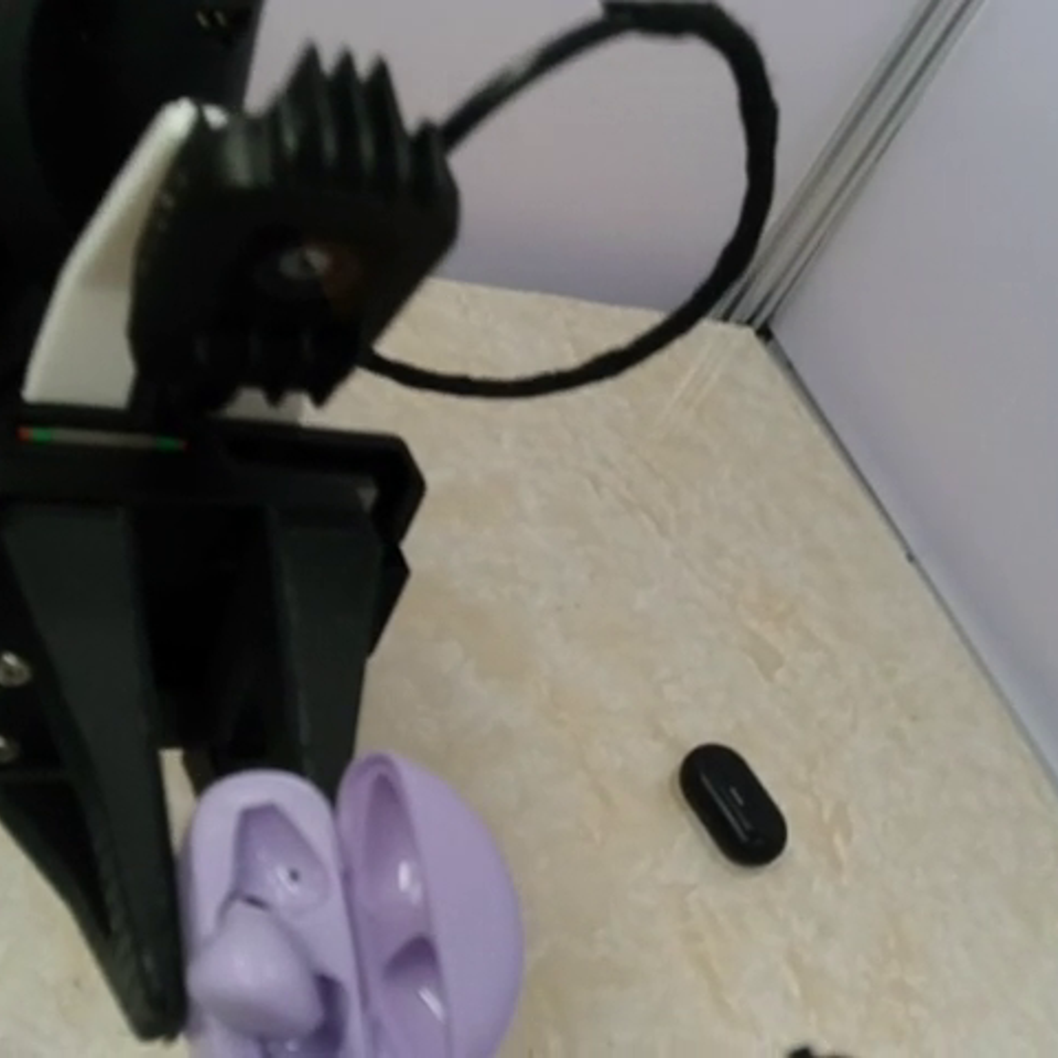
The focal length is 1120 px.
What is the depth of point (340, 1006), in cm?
13.6
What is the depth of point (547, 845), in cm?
49.5
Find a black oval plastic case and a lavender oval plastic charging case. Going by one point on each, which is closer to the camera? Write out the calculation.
Black oval plastic case: pixel (721, 787), depth ≈ 53.1 cm
Lavender oval plastic charging case: pixel (358, 931), depth ≈ 14.2 cm
Compare the depths: 14.2 < 53.1
Closer: lavender oval plastic charging case
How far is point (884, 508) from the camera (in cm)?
85.4
